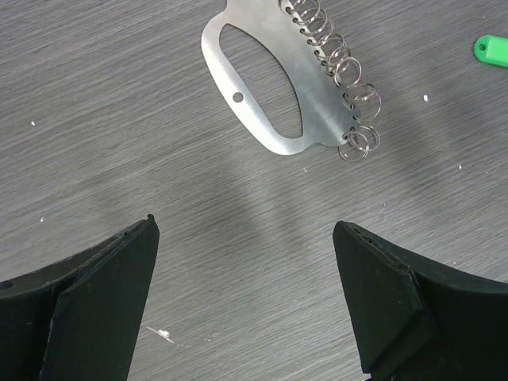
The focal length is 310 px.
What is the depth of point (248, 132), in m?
0.241
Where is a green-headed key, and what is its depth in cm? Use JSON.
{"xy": [490, 48], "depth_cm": 24.8}
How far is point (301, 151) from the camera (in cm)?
24.2
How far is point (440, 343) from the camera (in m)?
0.070
